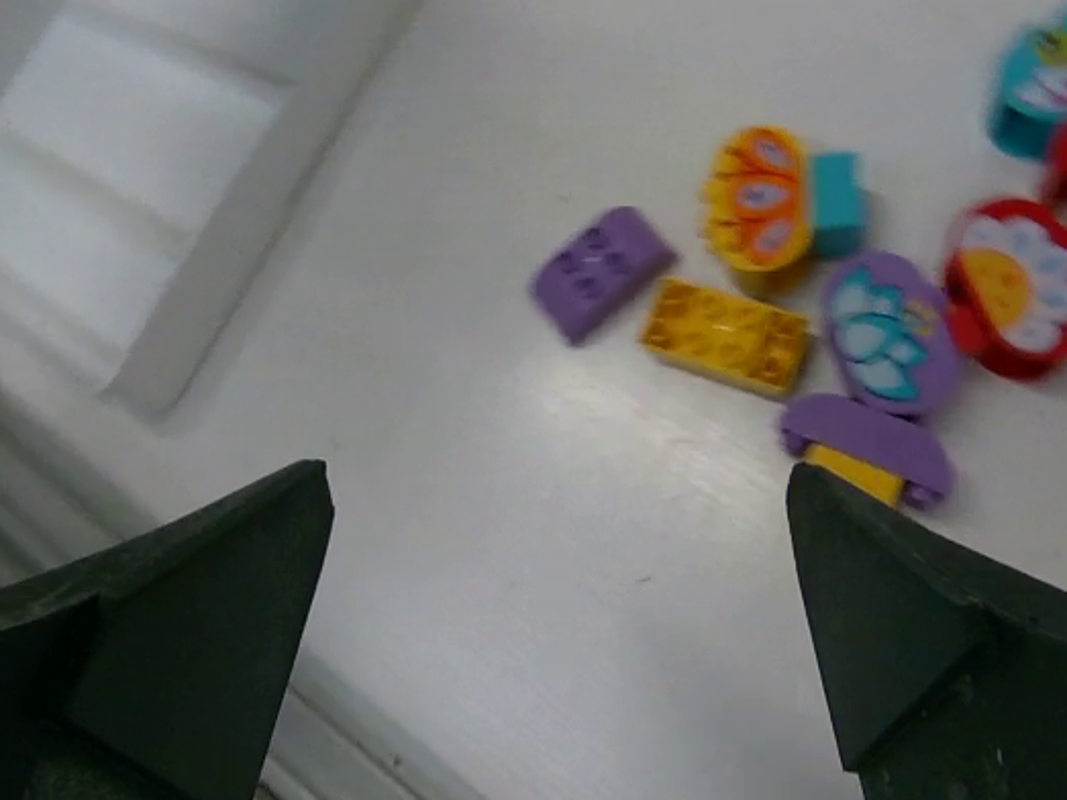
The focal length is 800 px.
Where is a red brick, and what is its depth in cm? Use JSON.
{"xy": [1021, 284], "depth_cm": 27.8}
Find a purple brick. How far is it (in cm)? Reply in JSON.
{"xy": [886, 331], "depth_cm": 28.8}
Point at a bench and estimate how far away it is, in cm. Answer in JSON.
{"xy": [531, 570], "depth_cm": 33.8}
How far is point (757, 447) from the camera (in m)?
0.323
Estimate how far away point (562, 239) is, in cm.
37.3
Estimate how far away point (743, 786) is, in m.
0.294
